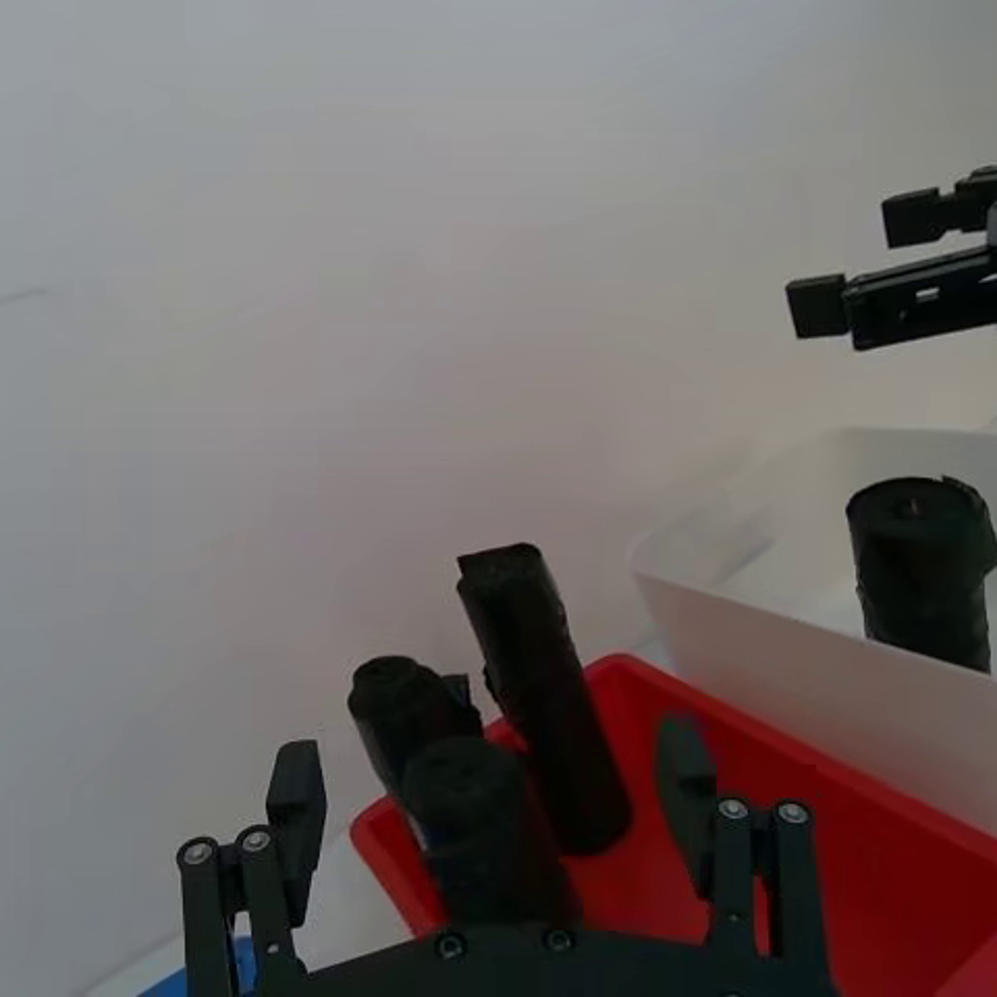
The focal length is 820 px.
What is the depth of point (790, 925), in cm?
13.4
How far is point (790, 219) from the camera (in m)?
0.59
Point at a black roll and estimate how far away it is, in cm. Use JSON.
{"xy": [507, 593], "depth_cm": 36.9}
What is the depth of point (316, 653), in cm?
47.4
